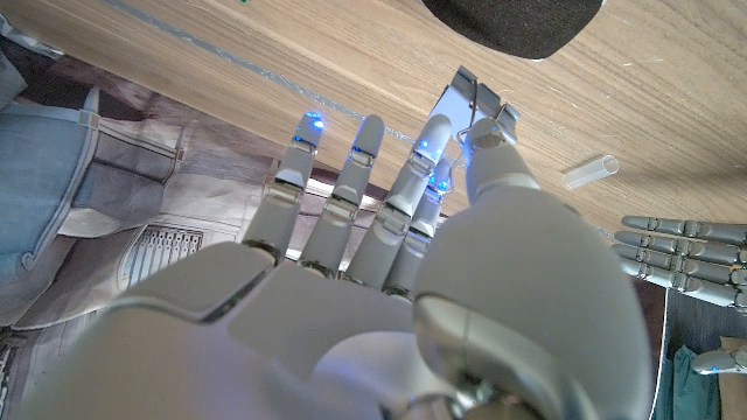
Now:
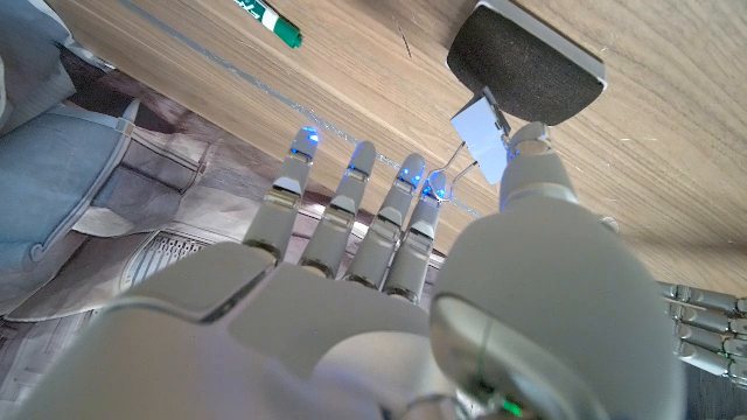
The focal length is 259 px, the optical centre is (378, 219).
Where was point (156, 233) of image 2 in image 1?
[145, 228]
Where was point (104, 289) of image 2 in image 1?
[103, 290]
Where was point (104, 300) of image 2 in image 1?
[105, 300]
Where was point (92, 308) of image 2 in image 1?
[95, 309]
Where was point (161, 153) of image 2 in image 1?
[135, 143]
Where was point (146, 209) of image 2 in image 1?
[130, 204]
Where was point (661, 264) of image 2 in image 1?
[663, 198]
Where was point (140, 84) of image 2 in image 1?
[95, 69]
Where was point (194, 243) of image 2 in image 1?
[185, 232]
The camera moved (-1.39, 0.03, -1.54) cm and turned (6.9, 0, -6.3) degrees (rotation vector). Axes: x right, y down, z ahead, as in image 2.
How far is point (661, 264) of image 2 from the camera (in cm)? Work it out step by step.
Match in image 1: (663, 198)
Lens distortion: small
Without the rotation = (663, 198) rotated by (-6.9, 0, 6.3) degrees = (663, 261)
Shift in y = 261 - 264 = -3 px, too small to triangulate
Estimated depth ≈ 36.7 cm
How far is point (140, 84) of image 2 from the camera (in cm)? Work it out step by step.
Match in image 1: (95, 69)
Lens distortion: small, but non-square pixels can throw off triangulation
Estimated depth ≈ 56.7 cm
